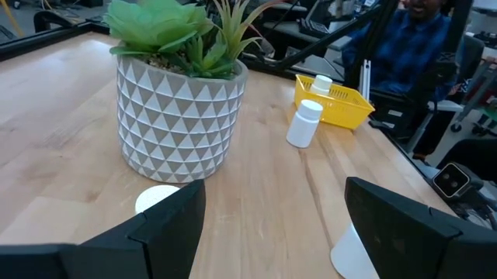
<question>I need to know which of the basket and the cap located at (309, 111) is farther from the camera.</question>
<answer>basket</answer>
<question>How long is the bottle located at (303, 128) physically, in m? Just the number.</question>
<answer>0.076</answer>
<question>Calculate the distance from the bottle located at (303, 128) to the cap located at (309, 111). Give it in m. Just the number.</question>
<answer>0.029</answer>
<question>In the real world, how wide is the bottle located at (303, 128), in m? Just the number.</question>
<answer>0.040</answer>
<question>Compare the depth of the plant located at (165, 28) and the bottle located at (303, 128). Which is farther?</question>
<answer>bottle</answer>
